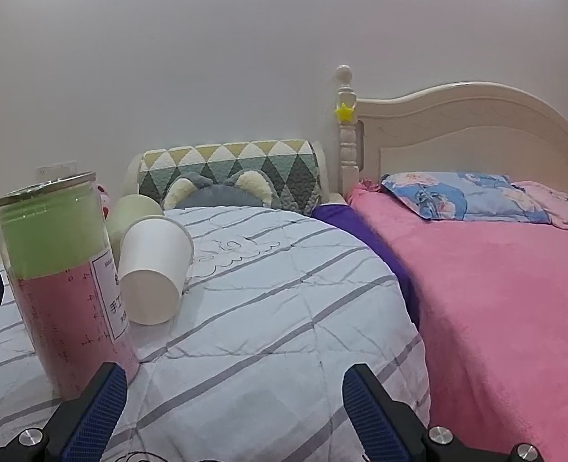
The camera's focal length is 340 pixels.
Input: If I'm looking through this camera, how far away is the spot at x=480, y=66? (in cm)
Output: about 125.4 centimetres
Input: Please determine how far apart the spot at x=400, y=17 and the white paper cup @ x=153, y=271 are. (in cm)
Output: about 146.7 centimetres
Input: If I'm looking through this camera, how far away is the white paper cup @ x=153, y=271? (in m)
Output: about 0.233 metres
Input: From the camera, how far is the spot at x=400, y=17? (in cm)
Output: about 118.1 centimetres
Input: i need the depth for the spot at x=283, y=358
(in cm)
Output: about 20.2 centimetres
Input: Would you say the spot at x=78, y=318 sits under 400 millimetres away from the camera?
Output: yep
